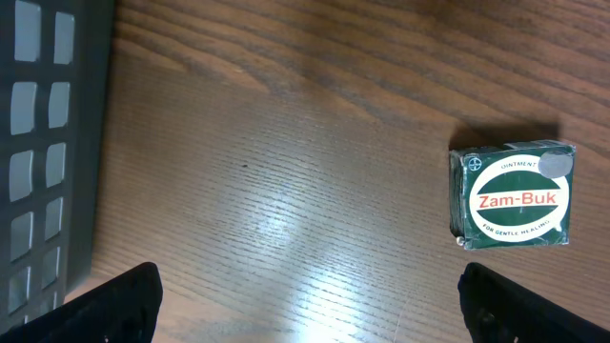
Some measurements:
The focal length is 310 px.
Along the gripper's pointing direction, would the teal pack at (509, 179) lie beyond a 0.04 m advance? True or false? True
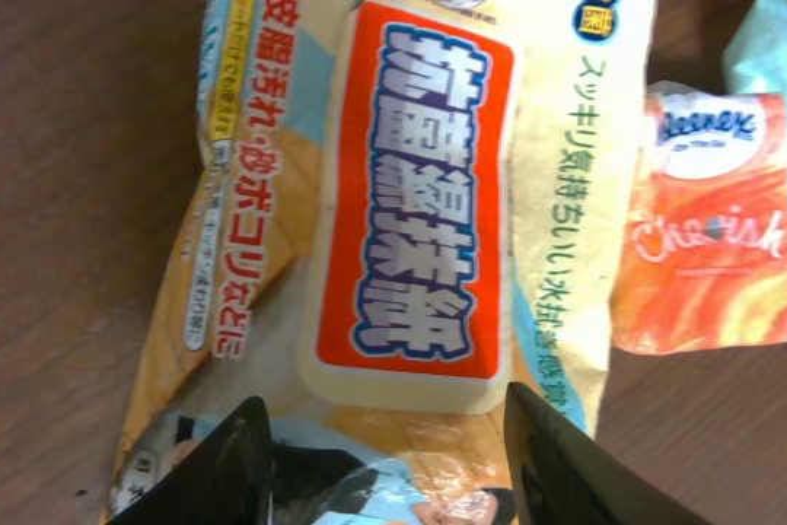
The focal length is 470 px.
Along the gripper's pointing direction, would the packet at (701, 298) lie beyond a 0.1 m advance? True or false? False
